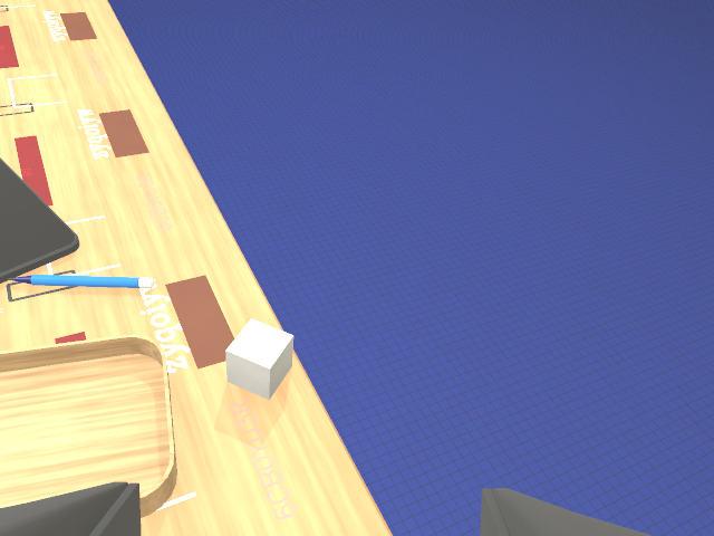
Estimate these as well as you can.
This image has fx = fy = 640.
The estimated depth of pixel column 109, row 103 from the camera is 2.0ft.
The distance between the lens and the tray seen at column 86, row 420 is 1.1ft.
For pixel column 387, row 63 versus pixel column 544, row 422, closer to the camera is pixel column 544, row 422.
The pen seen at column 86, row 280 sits 1.4ft from the camera.
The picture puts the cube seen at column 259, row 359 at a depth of 1.2ft.
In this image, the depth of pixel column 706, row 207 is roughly 5.8ft.
